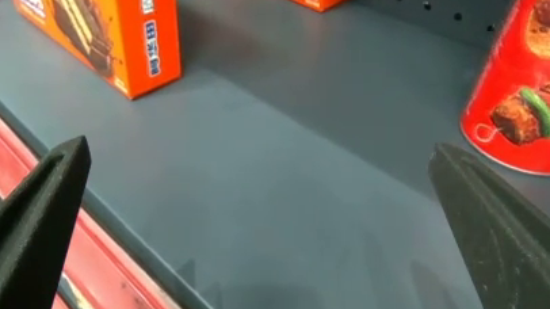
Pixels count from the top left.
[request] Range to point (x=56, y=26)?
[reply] 308mm
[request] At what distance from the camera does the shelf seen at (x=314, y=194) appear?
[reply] 236mm
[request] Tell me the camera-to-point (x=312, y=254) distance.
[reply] 211mm
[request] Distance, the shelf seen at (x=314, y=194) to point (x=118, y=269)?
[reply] 107mm
